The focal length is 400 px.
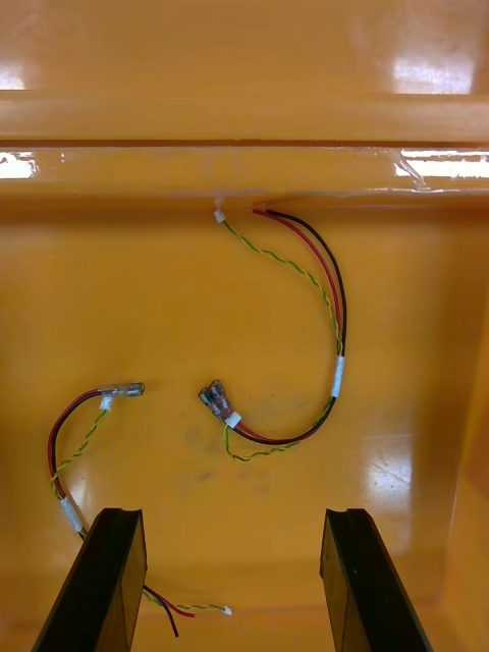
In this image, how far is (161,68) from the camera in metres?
0.186

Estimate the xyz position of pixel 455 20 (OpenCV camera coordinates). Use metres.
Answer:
(0.104, -0.144, 0.188)

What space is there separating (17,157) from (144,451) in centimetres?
16.7

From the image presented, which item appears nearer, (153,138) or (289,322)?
(153,138)

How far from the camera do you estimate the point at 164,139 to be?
5.34 inches

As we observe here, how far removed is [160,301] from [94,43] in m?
0.123

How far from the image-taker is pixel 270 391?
0.759 feet

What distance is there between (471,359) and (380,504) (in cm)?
10.8

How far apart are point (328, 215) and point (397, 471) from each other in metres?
0.164

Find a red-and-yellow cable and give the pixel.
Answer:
(339, 376)

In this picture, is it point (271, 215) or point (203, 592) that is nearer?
point (271, 215)

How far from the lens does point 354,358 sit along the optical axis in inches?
9.04

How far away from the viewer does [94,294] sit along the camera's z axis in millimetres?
211

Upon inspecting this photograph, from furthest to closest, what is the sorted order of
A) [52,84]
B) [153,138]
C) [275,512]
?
[275,512] → [52,84] → [153,138]

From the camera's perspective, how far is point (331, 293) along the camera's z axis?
0.718 feet

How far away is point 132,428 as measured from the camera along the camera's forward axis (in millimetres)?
232

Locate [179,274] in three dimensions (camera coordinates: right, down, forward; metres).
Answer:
(-0.029, -0.027, 0.211)

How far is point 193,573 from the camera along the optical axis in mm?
262
